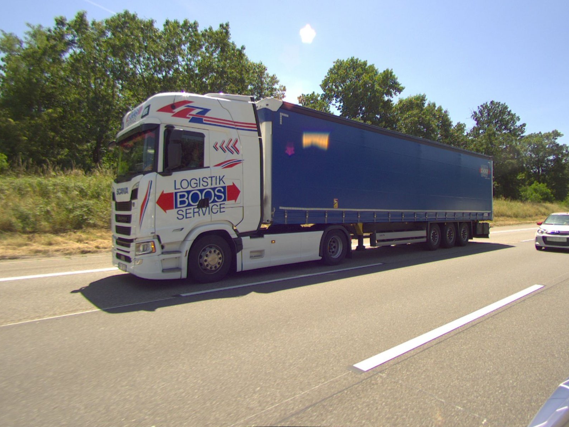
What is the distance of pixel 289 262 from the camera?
851 centimetres

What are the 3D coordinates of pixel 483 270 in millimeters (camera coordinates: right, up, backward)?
(4821, -1341, -8545)

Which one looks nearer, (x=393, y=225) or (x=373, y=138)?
(x=373, y=138)

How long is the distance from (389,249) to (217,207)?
7898 mm

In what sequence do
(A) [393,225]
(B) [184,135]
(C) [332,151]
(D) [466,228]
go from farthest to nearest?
(D) [466,228], (A) [393,225], (C) [332,151], (B) [184,135]

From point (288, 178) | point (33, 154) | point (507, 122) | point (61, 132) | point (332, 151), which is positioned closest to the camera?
point (288, 178)

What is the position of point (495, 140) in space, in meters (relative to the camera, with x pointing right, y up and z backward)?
(35.67, 11.90, -59.06)

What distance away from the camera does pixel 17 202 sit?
13.1m

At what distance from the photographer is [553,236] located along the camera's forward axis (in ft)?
43.5

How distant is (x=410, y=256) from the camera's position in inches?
438

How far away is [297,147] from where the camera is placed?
340 inches

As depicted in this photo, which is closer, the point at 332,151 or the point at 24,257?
the point at 332,151

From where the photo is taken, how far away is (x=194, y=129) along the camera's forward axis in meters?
6.99

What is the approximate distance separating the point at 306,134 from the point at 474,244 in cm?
1042

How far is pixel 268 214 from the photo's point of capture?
320 inches

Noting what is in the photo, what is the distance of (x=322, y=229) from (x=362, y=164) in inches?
96.9

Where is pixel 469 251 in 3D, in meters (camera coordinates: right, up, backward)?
(6.63, -1.29, -12.59)

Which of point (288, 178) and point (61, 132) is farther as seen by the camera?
point (61, 132)

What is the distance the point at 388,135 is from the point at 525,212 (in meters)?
45.0

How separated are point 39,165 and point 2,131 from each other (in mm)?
5147

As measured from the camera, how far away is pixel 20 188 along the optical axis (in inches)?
556

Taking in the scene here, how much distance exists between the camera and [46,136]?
2391 centimetres

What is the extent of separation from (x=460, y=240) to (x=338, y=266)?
8312mm
